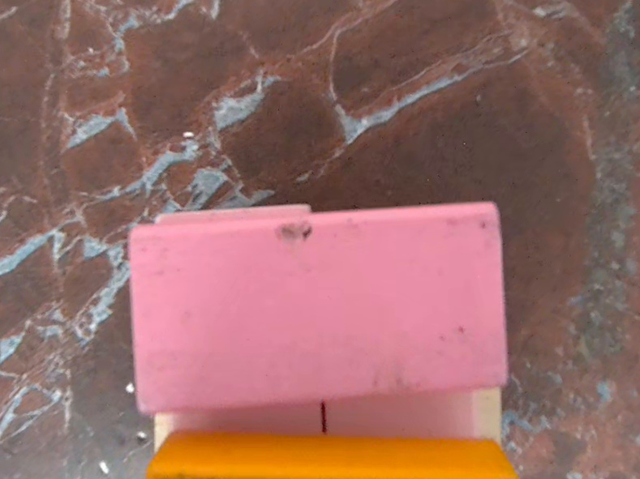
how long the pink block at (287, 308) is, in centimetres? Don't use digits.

Six centimetres.

